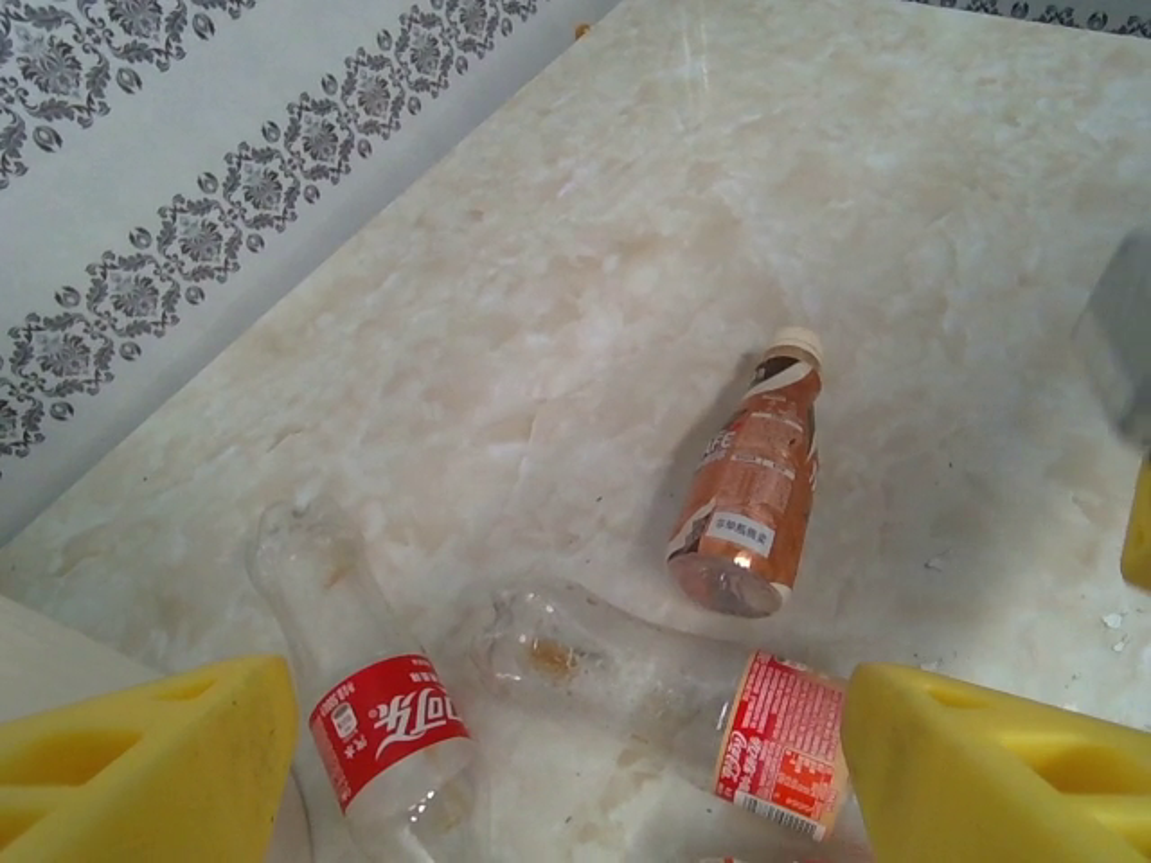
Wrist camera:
In this picture, the brown-label bottle @ x=741, y=529 is positioned, with respect to the pink-labelled bottle @ x=398, y=750, to the right.
Vertical direction in the photo, the brown-label bottle @ x=741, y=529 to the pink-labelled bottle @ x=398, y=750: down.
